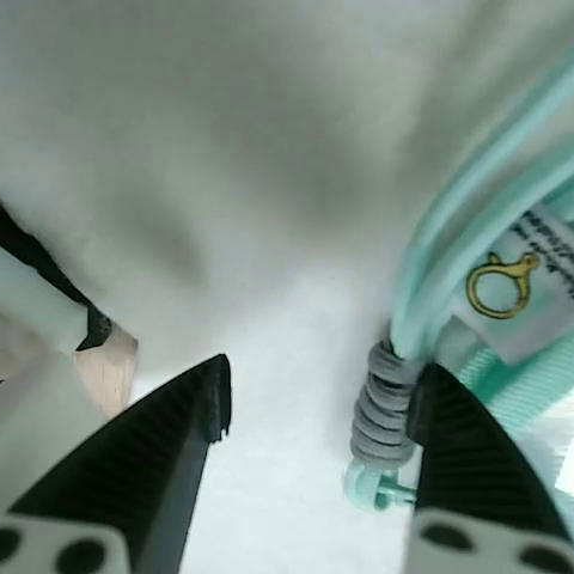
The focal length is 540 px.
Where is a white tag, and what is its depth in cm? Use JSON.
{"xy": [536, 281], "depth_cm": 12.3}
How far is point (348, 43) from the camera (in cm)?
11.2
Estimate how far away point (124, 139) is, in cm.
12.6
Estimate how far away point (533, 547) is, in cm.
7.5
